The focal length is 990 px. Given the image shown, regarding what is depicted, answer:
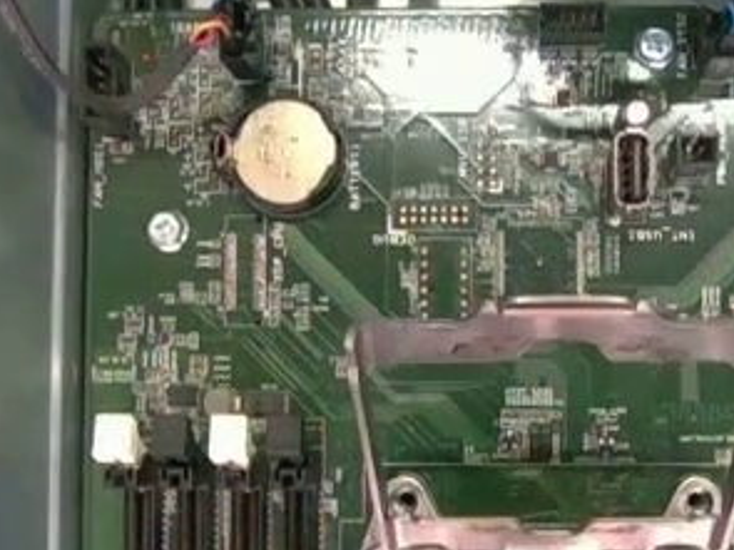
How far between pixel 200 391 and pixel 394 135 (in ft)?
0.20

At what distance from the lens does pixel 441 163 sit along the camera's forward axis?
0.19 metres

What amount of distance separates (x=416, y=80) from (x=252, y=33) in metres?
0.03

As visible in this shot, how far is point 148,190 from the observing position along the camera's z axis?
0.20 m

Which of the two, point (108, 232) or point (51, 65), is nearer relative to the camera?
point (51, 65)

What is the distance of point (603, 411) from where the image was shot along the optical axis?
183mm

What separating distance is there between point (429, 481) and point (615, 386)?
4.0cm

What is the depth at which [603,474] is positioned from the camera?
7.14 inches

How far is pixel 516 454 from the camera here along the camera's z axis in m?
0.18

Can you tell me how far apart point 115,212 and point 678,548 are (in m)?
0.13

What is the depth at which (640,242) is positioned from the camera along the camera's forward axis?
0.612ft

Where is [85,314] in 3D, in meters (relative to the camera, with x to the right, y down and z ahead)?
(-0.054, 0.008, 0.200)

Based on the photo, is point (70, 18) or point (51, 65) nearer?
point (51, 65)

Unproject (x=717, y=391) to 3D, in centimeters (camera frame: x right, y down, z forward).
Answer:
(6.7, 2.2, 18.0)

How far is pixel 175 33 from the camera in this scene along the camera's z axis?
0.20m

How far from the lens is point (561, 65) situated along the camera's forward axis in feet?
0.64

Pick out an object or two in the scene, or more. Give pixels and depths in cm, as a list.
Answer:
- cpu cover (561,329): 18.3 cm
- round silver battery (284,150): 19.2 cm
